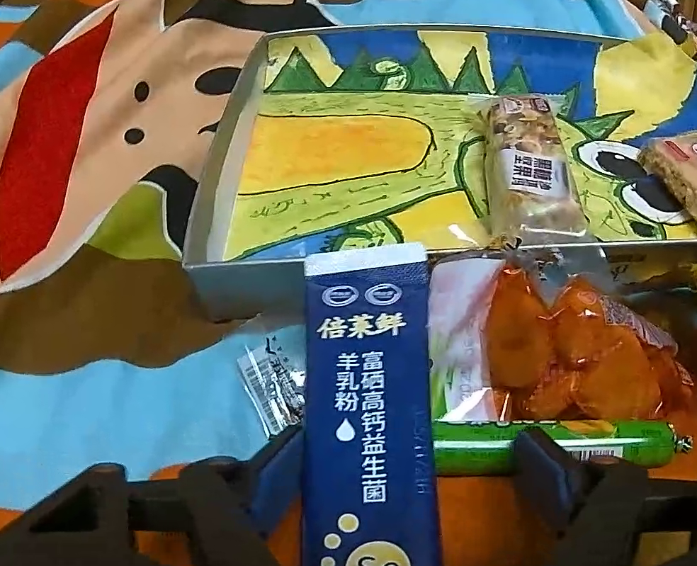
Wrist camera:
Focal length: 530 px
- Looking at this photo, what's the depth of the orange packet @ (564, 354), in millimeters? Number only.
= 169
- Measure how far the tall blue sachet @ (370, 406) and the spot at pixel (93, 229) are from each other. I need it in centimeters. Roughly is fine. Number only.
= 17
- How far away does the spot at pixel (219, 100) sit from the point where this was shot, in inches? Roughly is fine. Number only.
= 14
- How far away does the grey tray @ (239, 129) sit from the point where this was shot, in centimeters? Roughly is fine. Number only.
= 31
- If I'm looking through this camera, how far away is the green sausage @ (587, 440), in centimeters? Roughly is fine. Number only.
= 15
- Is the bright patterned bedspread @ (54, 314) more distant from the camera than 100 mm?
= yes
